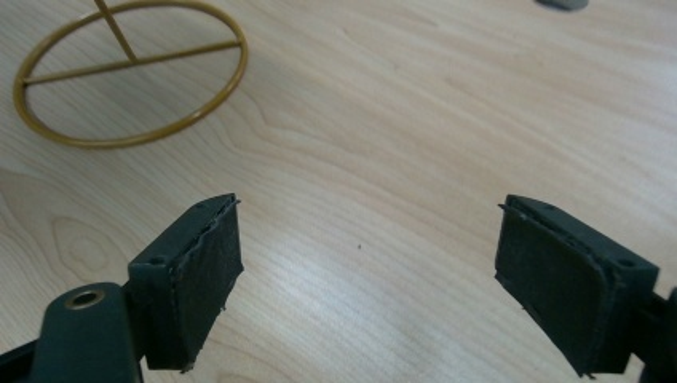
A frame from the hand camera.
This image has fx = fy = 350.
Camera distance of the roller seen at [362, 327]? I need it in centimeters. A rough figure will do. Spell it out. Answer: no roller visible
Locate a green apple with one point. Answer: no green apple visible
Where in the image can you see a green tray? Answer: green tray not found
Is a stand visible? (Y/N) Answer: Y
